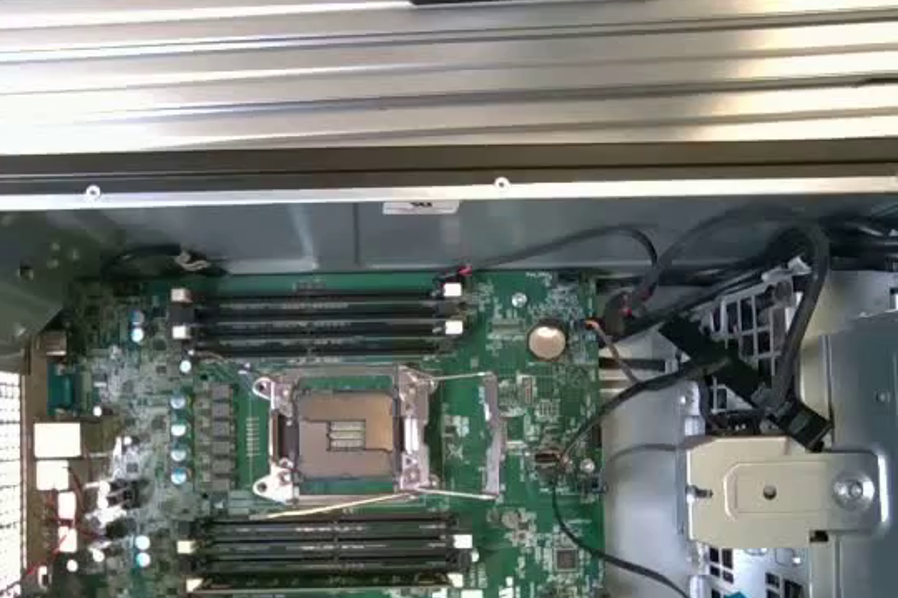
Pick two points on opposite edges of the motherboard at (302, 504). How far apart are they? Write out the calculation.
True size ≈ 29.0 cm
Edge pixels: (76, 521), (599, 482)
Size in the image = √((599 − 76)² + (521 − 482)²) = 524 px
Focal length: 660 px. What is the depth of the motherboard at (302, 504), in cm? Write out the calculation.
Distance from the camera = focal length × true size ÷ size in the image = 660 × 29.0 ÷ 524 = 36.5 cm
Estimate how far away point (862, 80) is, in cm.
39.5
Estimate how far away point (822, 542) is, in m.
0.285
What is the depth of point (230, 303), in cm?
36.6
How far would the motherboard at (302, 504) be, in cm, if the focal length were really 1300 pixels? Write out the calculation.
Distance from the camera = focal length × true size ÷ size in the image = 1300 × 29.0 ÷ 524 = 71.9 cm
